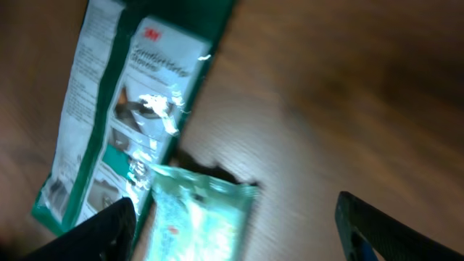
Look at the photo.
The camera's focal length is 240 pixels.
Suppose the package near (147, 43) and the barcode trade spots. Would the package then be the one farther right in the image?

no

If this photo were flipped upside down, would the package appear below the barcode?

yes

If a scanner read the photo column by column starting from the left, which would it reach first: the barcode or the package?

the barcode

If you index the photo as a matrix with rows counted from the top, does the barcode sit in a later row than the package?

yes

